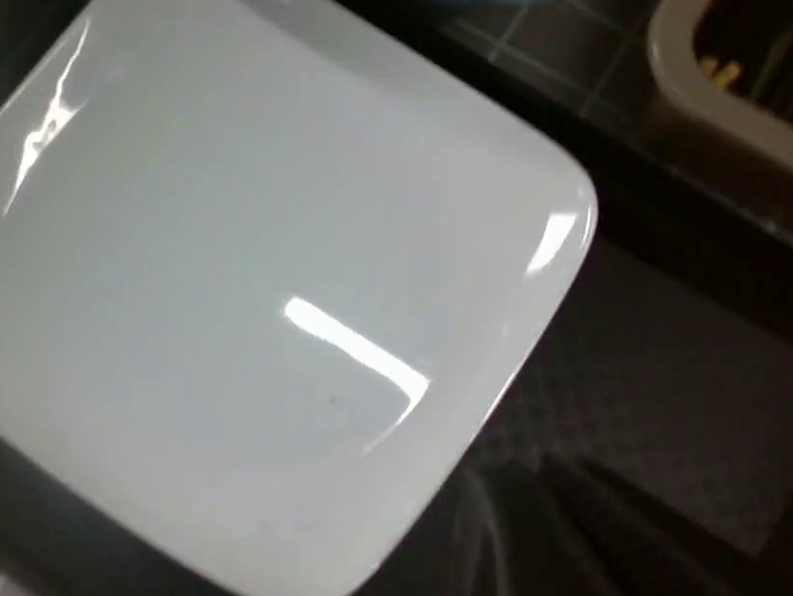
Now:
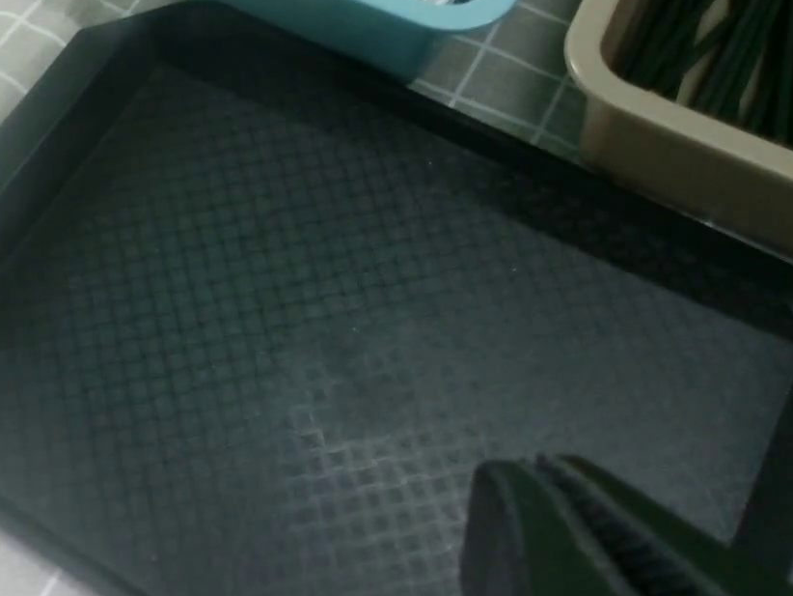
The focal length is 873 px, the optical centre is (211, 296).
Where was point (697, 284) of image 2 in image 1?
[746, 303]
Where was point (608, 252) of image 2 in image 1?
[651, 257]
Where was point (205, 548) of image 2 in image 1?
[164, 572]
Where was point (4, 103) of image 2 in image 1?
out of view
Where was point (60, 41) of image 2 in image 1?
out of view
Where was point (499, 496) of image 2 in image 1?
on the gripper
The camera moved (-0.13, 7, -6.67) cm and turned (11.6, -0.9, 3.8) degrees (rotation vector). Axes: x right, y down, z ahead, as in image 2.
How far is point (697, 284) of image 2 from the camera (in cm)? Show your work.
Same point in image 1: (746, 303)
Lens distortion: small
Corrected for the turn = (746, 303) rotated by (-11.6, 0.9, -3.8) degrees = (780, 446)
Parallax in y = 446 - 284 = 162 px
Pixels from centre = 446 - 296 = 150 px
Depth = (focal length * move down - pixels from centre * move ahead) / parallax = (873 * 7 - 150 * (-6.67)) / 162 = (6111 - (-1000.5)) / 162 = 7111.5 / 162 = 43.9 cm
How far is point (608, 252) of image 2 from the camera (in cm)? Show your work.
Same point in image 1: (651, 257)
Lens distortion: small
Corrected for the turn = (651, 257) rotated by (-11.6, 0.9, -3.8) degrees = (674, 405)
Parallax in y = 405 - 252 = 153 px
Pixels from centre = 405 - 296 = 109 px
Depth = (focal length * move down - pixels from centre * move ahead) / parallax = (873 * 7 - 109 * (-6.67)) / 153 = (6111 - (-727.03)) / 153 = 6838.03 / 153 = 44.7 cm
